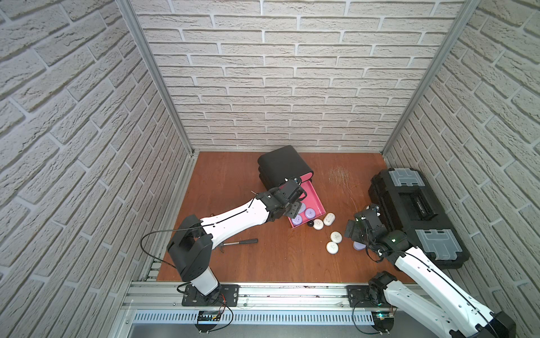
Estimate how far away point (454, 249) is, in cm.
69.4
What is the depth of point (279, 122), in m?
1.106
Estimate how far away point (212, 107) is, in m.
1.044
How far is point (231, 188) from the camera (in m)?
1.066
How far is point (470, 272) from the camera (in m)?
0.716
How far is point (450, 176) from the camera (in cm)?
79.4
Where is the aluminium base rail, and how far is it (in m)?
(301, 304), 0.745 m
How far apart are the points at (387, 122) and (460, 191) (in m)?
0.499
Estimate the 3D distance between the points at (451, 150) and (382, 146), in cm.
46.1
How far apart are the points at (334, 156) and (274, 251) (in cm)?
65.7
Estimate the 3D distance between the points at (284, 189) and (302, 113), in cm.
57.6
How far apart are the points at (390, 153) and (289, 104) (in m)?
0.695
